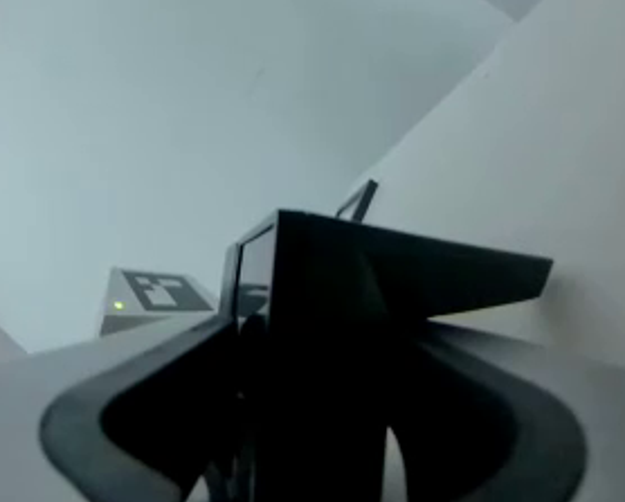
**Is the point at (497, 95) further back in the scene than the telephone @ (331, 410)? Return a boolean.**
true

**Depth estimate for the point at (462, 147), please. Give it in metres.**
0.270

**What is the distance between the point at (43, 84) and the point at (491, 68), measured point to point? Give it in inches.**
46.6

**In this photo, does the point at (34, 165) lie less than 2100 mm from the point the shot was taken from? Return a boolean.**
true

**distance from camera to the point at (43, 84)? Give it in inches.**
31.3

